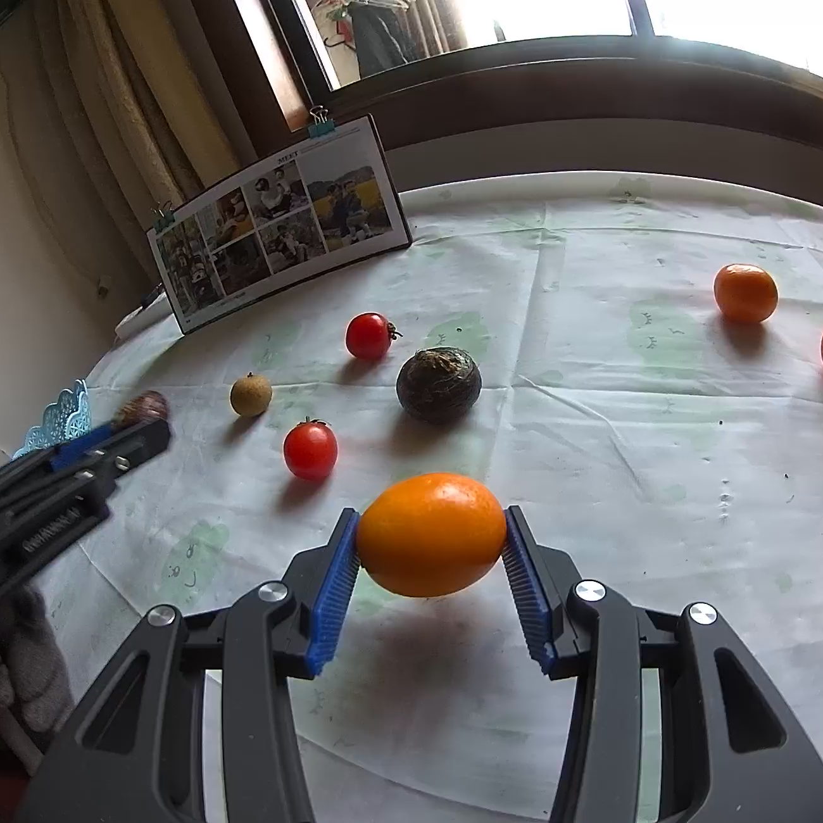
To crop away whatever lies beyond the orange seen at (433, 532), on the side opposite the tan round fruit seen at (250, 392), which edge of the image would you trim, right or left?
Right
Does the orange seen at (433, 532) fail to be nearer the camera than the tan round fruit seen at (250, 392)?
No
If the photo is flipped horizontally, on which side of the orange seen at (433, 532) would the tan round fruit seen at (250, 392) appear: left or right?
Right
